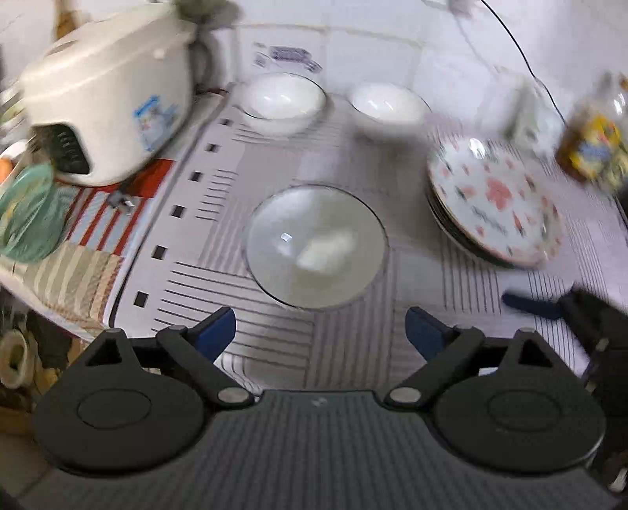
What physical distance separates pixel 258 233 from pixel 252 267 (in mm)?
35

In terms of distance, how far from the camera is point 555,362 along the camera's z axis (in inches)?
2.36

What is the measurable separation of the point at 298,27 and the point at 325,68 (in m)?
0.086

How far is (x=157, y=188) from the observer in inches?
13.17

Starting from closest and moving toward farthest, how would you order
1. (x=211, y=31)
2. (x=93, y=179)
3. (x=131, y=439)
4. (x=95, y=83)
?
1. (x=131, y=439)
2. (x=95, y=83)
3. (x=93, y=179)
4. (x=211, y=31)

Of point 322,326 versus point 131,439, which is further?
point 322,326

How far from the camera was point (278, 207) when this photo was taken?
258 millimetres

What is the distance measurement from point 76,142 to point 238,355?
0.300 m

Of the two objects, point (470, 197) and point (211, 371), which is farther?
point (470, 197)

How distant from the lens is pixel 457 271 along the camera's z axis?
29.0 centimetres

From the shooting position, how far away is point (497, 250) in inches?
10.87

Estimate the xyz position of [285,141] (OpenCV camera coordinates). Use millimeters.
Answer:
(-42, -141, 384)

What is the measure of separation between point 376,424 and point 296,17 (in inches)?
19.22

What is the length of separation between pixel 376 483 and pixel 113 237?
364 mm

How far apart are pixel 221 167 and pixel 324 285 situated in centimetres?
20.3

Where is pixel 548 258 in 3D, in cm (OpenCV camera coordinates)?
(25.7, 1.6, 25.2)

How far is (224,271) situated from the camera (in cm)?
27.9

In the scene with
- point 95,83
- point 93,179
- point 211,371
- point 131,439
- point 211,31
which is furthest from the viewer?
point 211,31

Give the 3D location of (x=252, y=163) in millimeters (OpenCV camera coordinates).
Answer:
(-81, -103, 358)

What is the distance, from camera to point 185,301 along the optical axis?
0.260 m

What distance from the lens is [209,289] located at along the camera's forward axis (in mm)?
268

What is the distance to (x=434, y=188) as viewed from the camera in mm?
287

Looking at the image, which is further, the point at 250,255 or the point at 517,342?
the point at 250,255
